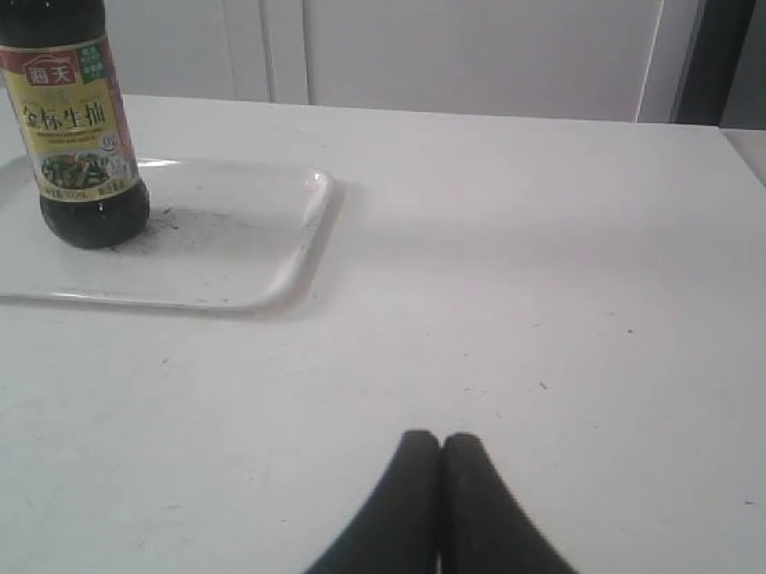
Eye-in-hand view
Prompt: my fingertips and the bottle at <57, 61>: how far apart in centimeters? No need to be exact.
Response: 39 centimeters

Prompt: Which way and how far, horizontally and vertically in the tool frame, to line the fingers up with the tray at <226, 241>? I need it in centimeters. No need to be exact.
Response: left 15 centimeters and down 6 centimeters

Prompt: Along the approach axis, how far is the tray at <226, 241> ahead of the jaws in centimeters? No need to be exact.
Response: 36 centimeters

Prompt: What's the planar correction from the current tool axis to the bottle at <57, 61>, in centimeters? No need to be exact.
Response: left 21 centimeters and up 6 centimeters

